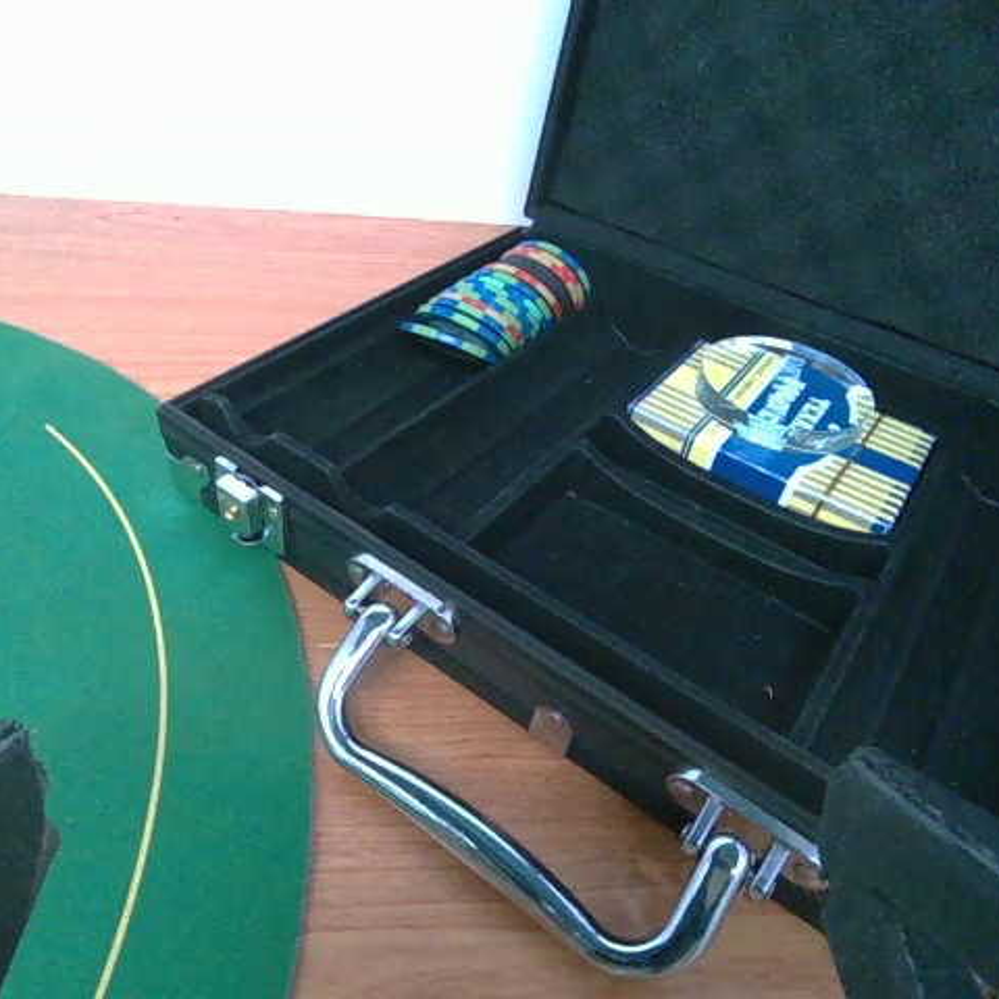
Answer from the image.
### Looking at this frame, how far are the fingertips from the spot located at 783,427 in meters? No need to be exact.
0.22 m

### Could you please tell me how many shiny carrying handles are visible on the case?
There is one shiny carrying handle visible on the case.

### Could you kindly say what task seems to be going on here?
It looks as though a poker set is being packed into or taken out of its open case.

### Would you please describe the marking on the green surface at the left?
It has a thin, curved yellow line running along it.

